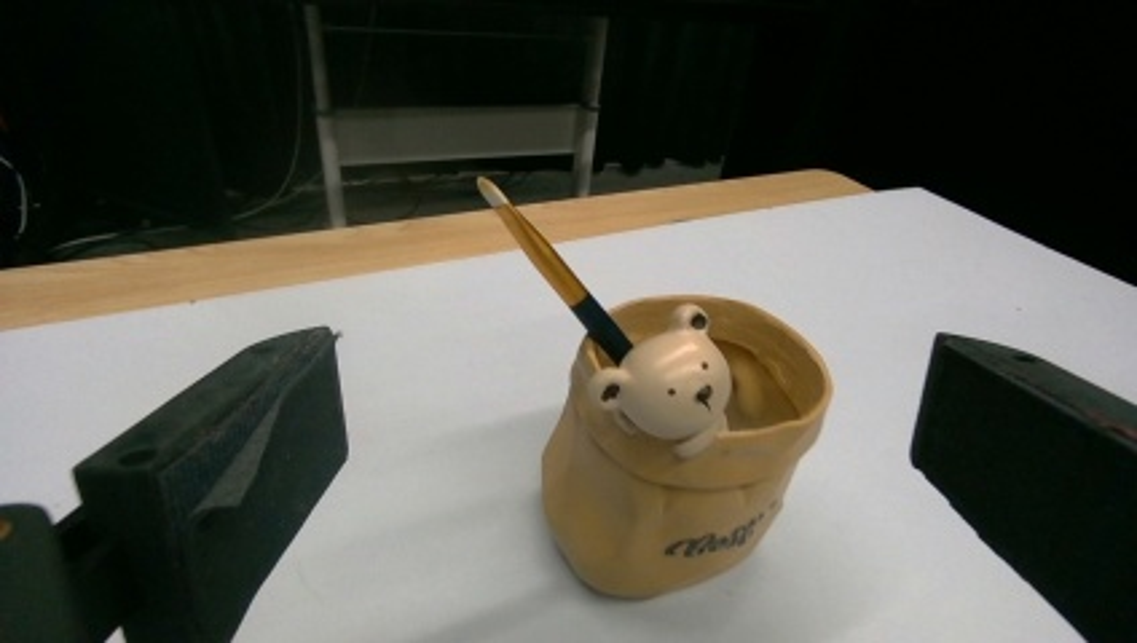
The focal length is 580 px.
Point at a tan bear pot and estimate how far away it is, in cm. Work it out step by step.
Location: (661, 515)
Edges: (563, 411), (787, 486)
Size in pixels = √((787 - 563)² + (486 - 411)²) = 236 px
Real size ≈ 7.2 cm
Depth = focal length × real size / size in pixels = 580 × 7.2 / 236 = 17.7 cm
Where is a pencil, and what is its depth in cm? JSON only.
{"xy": [602, 328], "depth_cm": 16.4}
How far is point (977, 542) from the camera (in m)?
0.225
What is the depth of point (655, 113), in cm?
217.6
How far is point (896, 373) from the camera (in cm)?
30.8
